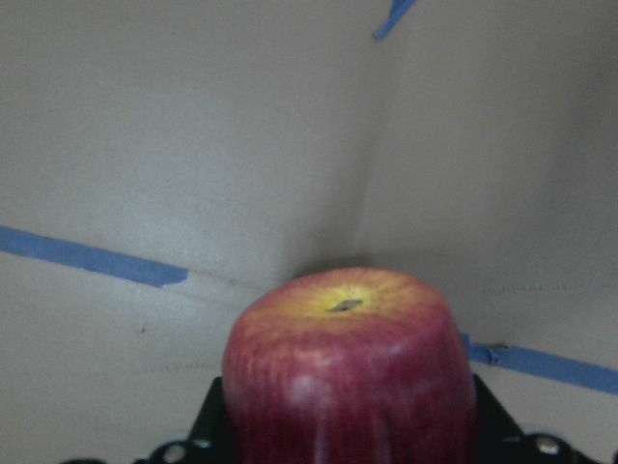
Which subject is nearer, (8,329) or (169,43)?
(169,43)

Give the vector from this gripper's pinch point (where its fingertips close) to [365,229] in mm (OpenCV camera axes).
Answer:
(8, -59, 3)

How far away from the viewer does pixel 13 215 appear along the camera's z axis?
0.172 m

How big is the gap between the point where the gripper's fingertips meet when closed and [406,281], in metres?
0.046

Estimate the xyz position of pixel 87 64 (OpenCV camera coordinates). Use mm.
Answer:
(-79, -60, 158)

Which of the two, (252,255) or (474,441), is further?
(252,255)

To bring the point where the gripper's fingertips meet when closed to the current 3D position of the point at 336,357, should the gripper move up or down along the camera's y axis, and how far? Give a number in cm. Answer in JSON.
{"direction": "up", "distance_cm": 2.4}

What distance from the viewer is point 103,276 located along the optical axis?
17.4cm

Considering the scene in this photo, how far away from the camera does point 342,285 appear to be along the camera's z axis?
0.159 metres

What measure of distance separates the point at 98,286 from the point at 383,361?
0.117 metres

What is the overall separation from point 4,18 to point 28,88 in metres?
0.024

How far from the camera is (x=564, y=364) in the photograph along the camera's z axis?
169 millimetres

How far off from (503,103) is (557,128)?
20mm

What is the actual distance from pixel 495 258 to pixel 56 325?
173 millimetres

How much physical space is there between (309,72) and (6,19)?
0.356ft

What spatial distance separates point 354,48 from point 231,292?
0.098 metres

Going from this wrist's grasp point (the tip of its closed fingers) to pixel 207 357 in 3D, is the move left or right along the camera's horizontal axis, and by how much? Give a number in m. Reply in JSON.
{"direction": "left", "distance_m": 0.053}

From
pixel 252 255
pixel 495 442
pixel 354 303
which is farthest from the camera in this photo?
pixel 252 255

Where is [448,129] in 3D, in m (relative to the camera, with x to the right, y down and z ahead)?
(0.047, -0.036, 0.154)

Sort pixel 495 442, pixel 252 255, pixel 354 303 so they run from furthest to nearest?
pixel 252 255 > pixel 354 303 > pixel 495 442

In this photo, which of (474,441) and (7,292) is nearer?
(474,441)

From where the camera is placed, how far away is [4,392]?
189 millimetres

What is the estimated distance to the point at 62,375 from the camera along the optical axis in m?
0.185

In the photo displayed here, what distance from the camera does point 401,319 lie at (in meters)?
0.135

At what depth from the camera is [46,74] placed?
15.9 cm

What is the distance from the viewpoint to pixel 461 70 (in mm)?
149

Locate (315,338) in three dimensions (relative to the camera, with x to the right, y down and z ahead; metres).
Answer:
(0.001, 0.030, 0.128)
